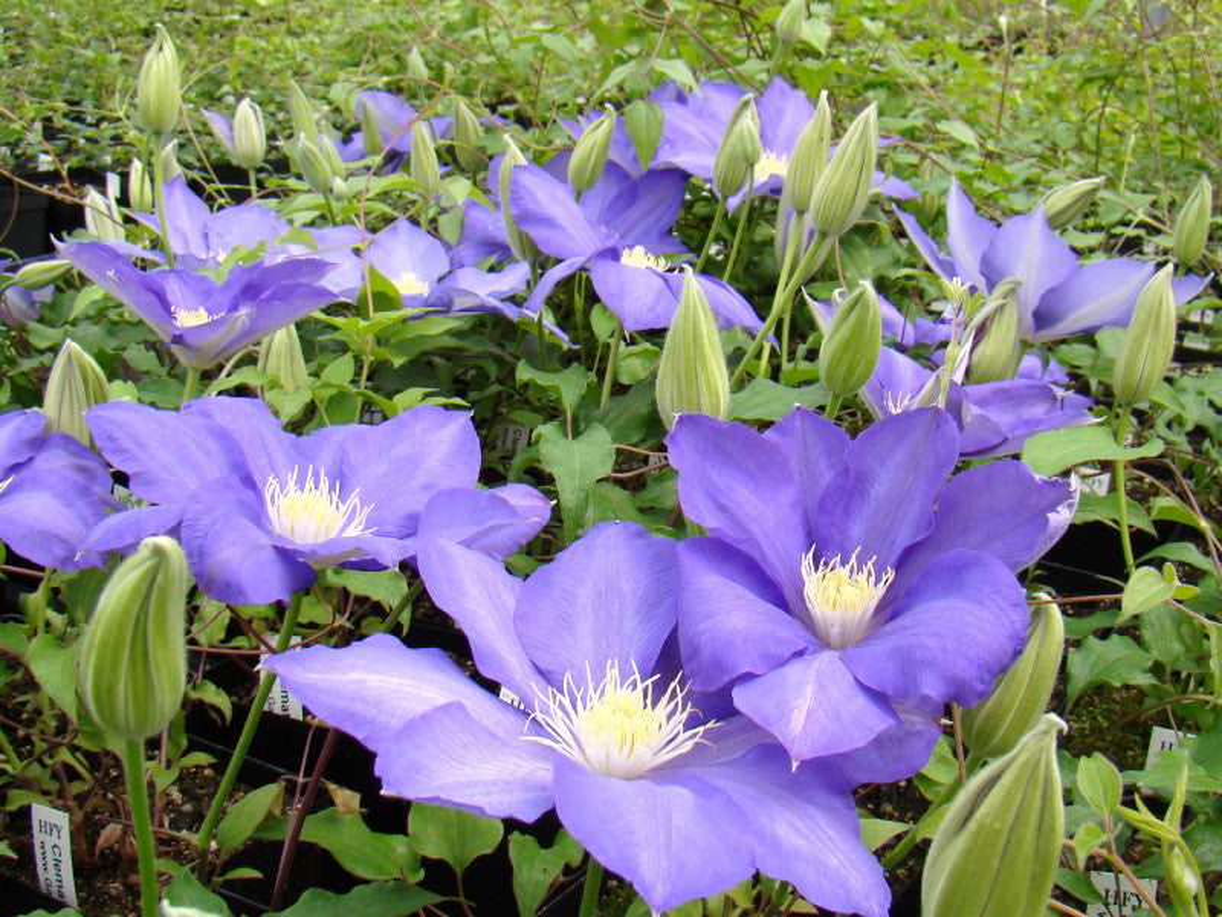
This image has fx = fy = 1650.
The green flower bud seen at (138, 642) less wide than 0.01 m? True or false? False.
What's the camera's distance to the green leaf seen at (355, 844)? 0.514 m.
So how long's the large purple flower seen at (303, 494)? 0.133 m.
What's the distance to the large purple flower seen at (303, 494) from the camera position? 0.520 m.
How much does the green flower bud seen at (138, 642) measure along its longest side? 0.052 m.
